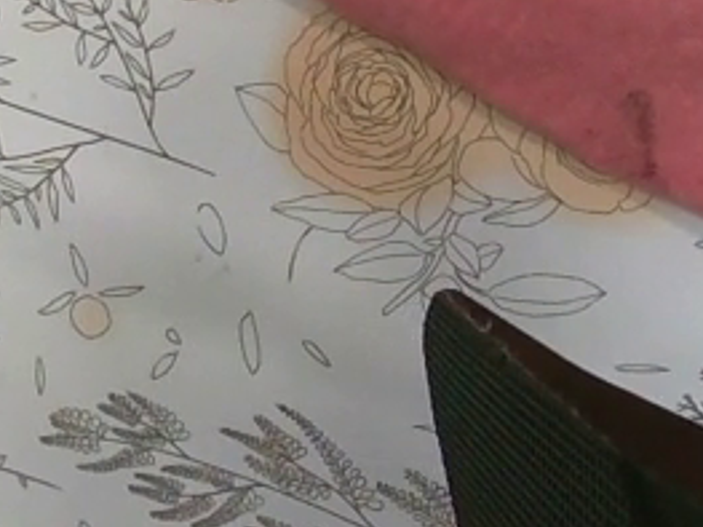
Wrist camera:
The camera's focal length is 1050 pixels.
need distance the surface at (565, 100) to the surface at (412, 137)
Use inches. Roughly 1 in.
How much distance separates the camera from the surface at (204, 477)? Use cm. 22 cm, roughly.
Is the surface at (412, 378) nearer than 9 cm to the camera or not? no
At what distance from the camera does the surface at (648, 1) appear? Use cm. Roughly 19 cm from the viewpoint.
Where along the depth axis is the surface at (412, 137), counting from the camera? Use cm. I'd say 20 cm.
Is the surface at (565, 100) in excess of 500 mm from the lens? no
